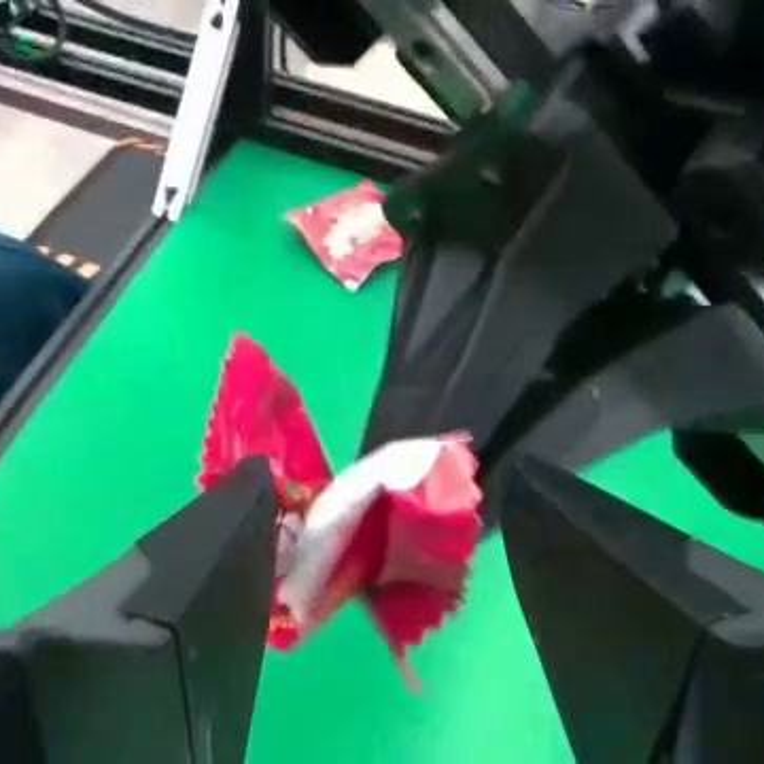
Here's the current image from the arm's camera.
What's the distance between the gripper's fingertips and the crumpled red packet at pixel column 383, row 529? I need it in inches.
0.3 inches
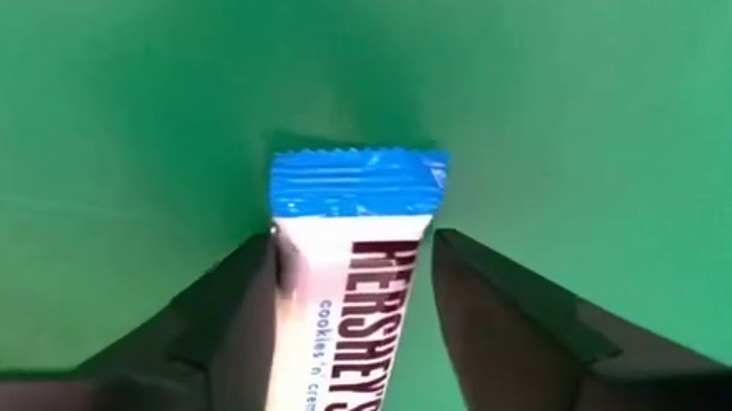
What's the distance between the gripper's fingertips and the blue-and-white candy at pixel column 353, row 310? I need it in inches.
0.4 inches
